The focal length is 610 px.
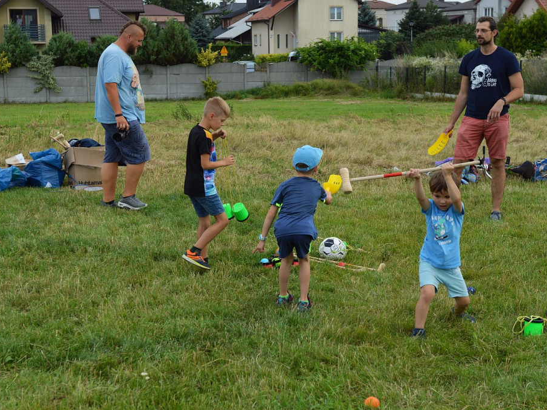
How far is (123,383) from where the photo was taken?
131 inches

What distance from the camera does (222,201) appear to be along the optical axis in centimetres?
770

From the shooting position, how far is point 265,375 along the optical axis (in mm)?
3441

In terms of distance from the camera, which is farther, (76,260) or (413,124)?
(413,124)

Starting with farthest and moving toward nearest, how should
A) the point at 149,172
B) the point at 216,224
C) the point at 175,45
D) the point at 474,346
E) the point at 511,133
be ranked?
the point at 175,45 > the point at 511,133 > the point at 149,172 > the point at 216,224 > the point at 474,346

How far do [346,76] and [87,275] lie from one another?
2883 centimetres

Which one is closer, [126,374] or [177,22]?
[126,374]

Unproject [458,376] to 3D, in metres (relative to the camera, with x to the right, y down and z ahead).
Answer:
(1.06, 0.98, 3.47)

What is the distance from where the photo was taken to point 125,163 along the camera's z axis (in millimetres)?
7673

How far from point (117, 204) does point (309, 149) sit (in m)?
3.72

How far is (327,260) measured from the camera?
5.49 m

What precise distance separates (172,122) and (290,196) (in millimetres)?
11536

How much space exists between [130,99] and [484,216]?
441cm

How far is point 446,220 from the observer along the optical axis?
13.4 ft

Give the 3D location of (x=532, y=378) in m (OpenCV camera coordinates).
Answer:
(1.45, 0.98, 3.42)

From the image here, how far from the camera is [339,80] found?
31.2 m

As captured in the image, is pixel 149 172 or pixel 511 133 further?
pixel 511 133

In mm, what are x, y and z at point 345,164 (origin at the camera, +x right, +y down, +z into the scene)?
(1192, -676, 10106)

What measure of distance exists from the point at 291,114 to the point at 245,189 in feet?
36.4

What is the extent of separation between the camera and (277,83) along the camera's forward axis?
105ft

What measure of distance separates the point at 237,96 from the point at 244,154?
19.1 metres

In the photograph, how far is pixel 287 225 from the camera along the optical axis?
4375 mm

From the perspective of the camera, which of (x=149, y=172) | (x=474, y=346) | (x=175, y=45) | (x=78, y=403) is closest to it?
(x=78, y=403)
